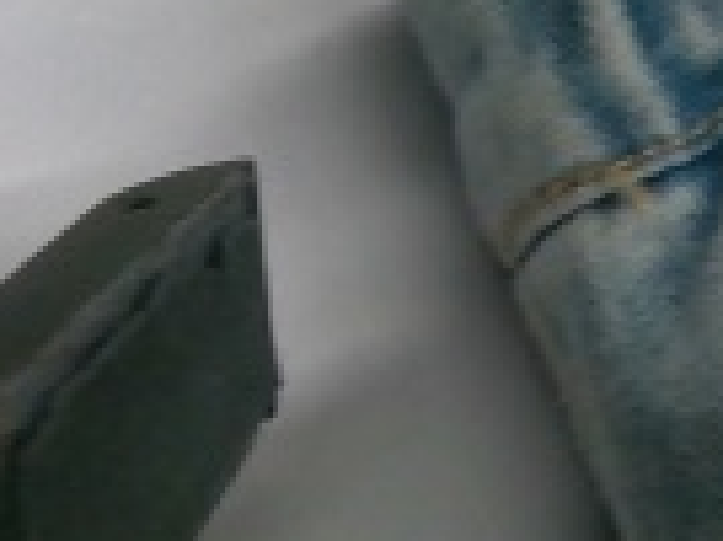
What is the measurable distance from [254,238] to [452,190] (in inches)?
2.23

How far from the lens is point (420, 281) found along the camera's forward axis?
5.63 inches

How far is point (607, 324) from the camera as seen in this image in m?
0.110

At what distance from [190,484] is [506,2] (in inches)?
2.22

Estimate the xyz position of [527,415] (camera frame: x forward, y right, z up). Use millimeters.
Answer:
(140, 20, -17)

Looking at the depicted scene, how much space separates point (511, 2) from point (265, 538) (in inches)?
2.35

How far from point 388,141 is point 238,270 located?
0.191 feet

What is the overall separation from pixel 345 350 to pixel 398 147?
0.092 ft

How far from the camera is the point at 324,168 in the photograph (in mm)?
145

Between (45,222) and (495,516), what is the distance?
2.27 inches

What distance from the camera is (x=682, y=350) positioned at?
4.23 inches

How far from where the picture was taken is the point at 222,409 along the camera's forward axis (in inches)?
3.65

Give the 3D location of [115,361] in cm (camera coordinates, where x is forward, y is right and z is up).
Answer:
(7.6, -1.4, -0.5)

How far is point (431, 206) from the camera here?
14.8 cm

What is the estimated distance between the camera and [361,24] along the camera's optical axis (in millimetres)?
155

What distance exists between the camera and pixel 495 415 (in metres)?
0.139

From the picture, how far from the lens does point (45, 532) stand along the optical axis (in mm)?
70

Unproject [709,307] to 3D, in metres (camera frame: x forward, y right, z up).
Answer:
(0.107, 0.032, -0.004)
